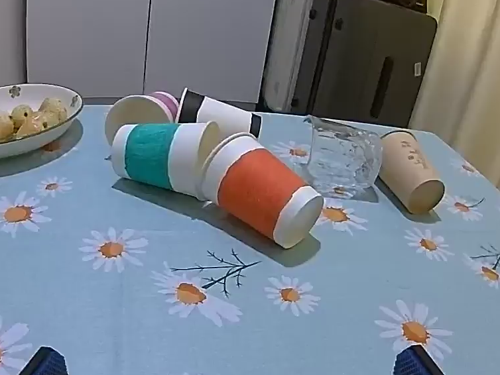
Which direction would be a mistaken instruction for sliding from the teal-banded cup at (158, 154) over to the orange-banded cup at (243, 175) in this image, left or right?
left
Which sits closer to the frame's left border: the teal-banded cup at (158, 154) or the orange-banded cup at (243, 175)?
the teal-banded cup
Taking min over x of the image's centre point and the tan paper cup at (405, 173), which would be picked, the centre or the object?
the centre
From the camera's own point of view, is the tan paper cup at (405, 173) toward its left or right?
right
